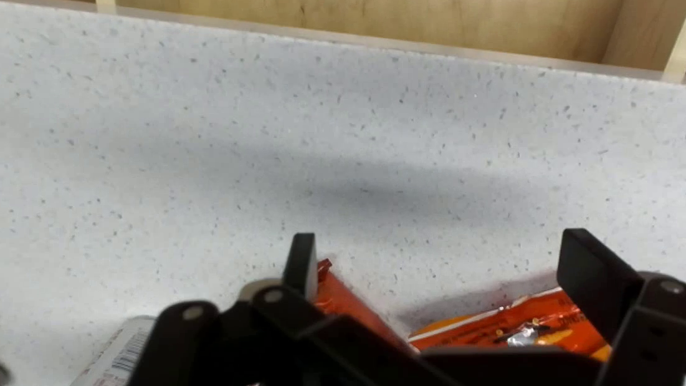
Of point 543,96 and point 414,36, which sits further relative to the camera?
point 414,36

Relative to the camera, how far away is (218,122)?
0.25m

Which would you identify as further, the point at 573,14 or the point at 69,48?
the point at 573,14

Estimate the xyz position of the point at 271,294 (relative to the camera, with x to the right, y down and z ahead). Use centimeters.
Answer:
(-1.8, 2.6, 11.7)

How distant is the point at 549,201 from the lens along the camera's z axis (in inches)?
9.67

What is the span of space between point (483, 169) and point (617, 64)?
0.564ft

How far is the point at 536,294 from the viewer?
27.0 cm

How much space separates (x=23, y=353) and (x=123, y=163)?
0.655ft

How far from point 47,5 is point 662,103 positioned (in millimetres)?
311

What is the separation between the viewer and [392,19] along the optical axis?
366mm

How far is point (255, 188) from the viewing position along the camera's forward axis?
0.27m

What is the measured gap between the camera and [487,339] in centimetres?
26.1

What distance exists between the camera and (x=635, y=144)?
22.5 centimetres

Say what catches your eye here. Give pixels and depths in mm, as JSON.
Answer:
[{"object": "table", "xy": [373, 122], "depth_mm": 240}]

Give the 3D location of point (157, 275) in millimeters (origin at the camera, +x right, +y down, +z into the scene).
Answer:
(-123, 55, 305)

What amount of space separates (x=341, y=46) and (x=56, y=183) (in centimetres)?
19.7

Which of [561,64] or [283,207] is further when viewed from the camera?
[283,207]

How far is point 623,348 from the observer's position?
3.42 inches
